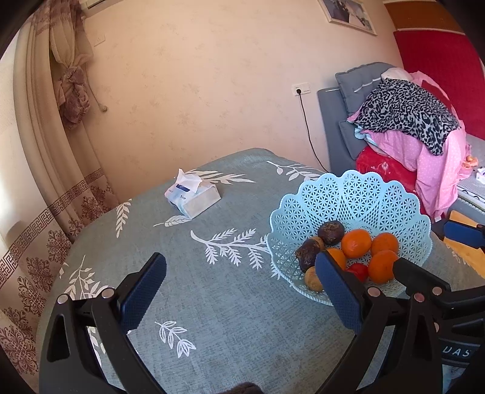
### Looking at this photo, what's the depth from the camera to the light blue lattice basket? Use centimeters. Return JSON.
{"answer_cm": 25.3}

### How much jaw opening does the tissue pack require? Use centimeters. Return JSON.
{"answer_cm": 8.6}

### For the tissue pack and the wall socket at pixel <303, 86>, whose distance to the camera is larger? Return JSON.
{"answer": "wall socket"}

